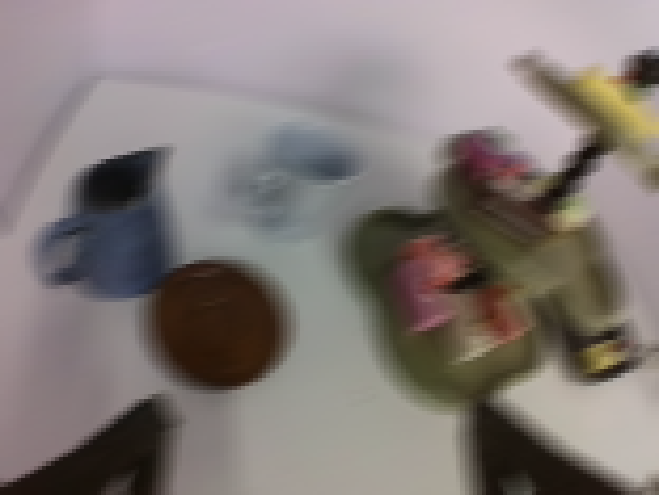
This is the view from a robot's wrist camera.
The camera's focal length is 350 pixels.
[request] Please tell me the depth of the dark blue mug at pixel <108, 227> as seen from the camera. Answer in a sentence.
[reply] The dark blue mug at pixel <108, 227> appears at a camera distance of 203 millimeters.
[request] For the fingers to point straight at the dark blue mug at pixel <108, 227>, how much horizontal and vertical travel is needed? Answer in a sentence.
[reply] The gripper is lined up with the dark blue mug at pixel <108, 227> once it moves 139 millimeters left and 10 millimeters up.
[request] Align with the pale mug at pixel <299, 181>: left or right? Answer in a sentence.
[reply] To bring the tool in line with the pale mug at pixel <299, 181>, nudge it left.
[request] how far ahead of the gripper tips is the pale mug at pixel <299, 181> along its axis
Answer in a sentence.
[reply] In the gripper's forward direction, the gap from the tips to the pale mug at pixel <299, 181> measures 205 millimeters.
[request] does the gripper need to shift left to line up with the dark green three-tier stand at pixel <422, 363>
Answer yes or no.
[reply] no
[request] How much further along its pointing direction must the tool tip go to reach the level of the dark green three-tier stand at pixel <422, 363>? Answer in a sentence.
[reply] Counting only the direction the gripper points, the dark green three-tier stand at pixel <422, 363> is ahead of the jaw tips by 167 millimeters.
